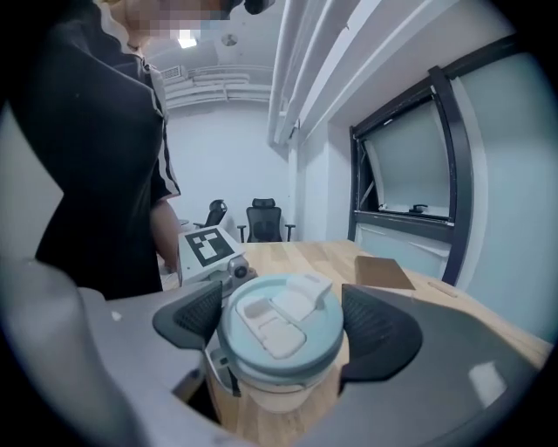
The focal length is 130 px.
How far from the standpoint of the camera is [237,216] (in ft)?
6.908

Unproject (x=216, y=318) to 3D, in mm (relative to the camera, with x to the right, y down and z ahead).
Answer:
(-43, 64, 70)

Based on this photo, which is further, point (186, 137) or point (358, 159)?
point (186, 137)

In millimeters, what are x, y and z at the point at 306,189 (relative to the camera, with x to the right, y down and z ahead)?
(351, -449, 1778)

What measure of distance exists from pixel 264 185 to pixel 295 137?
87.4 centimetres

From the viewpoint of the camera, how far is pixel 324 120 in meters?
1.115

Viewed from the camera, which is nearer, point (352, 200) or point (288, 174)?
point (352, 200)

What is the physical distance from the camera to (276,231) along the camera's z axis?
6.313 ft

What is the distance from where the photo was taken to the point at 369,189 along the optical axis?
1141 mm

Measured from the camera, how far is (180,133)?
176.9cm

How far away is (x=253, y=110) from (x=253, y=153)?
84.3cm

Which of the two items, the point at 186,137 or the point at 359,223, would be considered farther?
the point at 186,137

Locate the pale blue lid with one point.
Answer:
(280, 336)

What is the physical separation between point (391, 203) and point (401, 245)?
47.4 cm

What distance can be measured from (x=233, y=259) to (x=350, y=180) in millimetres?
1327

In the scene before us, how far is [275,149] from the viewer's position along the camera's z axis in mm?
2066

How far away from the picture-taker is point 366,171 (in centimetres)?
111.6

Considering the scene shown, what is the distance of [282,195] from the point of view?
2.166 metres
